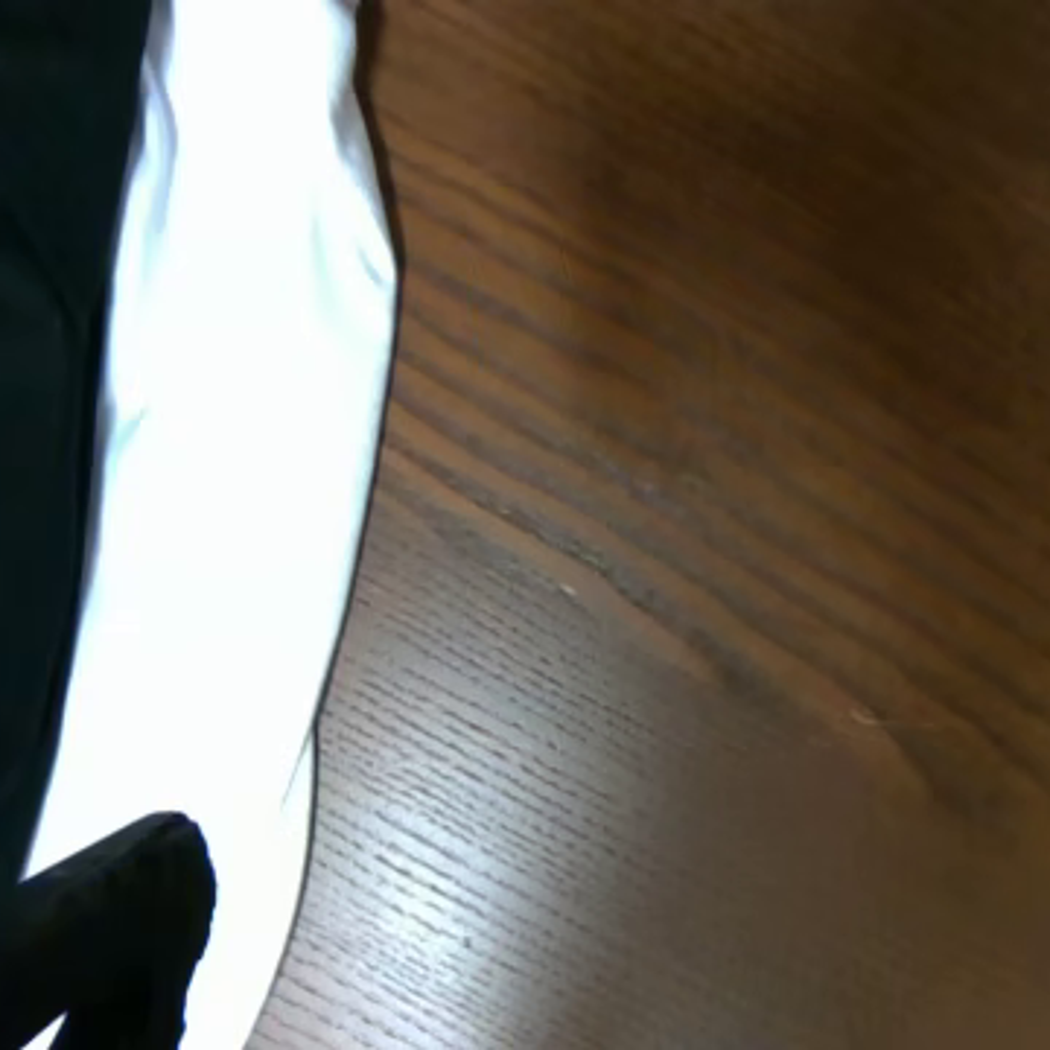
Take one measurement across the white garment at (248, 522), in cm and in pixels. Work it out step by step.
Actual size ≈ 5.8 cm
Edge pixels: (99, 501), (356, 538)
Size in pixels = √((356 - 99)² + (538 - 501)²) = 260 px
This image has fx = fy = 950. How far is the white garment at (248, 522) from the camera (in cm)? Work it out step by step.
Depth = focal length · actual size / size in pixels = 950 · 5.8 / 260 = 21.2 cm
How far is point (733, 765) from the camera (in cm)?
23.6
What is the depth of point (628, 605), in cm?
23.1
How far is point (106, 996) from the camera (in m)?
0.080
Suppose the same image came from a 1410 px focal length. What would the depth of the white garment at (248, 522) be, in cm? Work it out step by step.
Depth = focal length · actual size / size in pixels = 1410 · 5.8 / 260 = 31.5 cm
